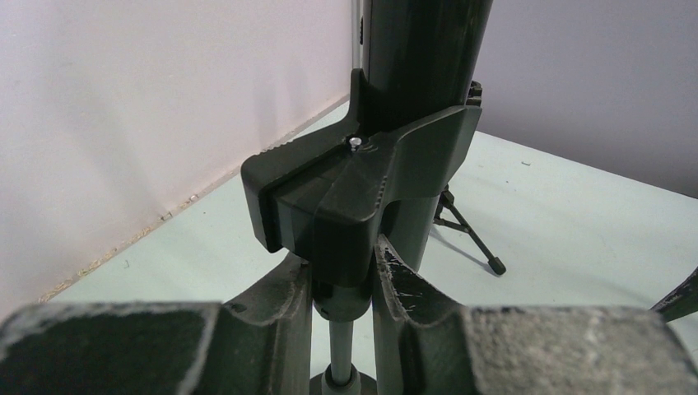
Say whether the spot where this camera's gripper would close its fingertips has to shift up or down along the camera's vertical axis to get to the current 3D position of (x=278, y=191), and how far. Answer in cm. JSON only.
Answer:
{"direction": "up", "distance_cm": 2.1}

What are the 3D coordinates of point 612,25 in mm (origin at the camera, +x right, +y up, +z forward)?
(392, 259, 526)

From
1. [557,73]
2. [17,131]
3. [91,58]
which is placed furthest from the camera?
[557,73]

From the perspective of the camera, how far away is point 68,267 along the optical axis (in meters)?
0.444

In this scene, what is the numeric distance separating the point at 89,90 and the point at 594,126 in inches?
29.52

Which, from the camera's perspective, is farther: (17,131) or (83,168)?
(83,168)

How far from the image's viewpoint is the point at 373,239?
0.109 meters

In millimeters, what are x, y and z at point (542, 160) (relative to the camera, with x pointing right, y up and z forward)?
(330, 64, 608)

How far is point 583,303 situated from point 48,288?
0.643 m

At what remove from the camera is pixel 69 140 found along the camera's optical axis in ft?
1.297

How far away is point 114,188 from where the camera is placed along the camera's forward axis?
0.458 meters

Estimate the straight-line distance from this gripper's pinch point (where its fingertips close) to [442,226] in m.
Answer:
0.373

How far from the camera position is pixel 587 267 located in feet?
1.451

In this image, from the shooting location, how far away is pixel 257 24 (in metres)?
0.547

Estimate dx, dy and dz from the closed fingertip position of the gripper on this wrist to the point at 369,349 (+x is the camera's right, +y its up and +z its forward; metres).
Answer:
(0.021, -0.139, 0.220)

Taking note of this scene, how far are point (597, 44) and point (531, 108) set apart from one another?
0.139m

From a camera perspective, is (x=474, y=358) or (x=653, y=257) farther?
(x=653, y=257)

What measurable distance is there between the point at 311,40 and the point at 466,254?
1.572 ft

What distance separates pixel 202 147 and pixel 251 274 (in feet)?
0.760

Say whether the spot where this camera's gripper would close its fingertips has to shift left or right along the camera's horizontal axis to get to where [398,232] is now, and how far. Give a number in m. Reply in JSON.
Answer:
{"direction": "right", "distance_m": 0.022}

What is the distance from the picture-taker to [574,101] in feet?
2.001

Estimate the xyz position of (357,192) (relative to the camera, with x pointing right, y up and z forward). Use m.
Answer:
(0.002, 0.001, 0.107)

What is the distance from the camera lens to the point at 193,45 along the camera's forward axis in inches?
18.73

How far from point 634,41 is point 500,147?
238mm

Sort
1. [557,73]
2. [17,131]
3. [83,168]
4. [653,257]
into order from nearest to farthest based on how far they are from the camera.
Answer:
[17,131] < [83,168] < [653,257] < [557,73]

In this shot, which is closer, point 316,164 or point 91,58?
point 316,164

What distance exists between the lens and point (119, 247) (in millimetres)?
484
